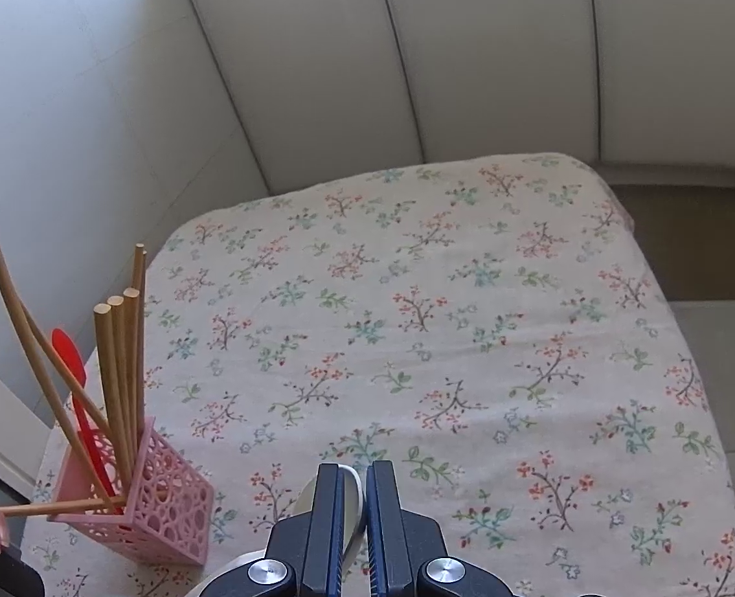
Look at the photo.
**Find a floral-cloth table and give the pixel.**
<482, 332>

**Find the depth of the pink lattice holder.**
about 26.7 cm

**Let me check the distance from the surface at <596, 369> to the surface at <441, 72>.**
about 74.7 cm

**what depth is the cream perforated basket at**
I can't answer that: there isn't a cream perforated basket in the photo.

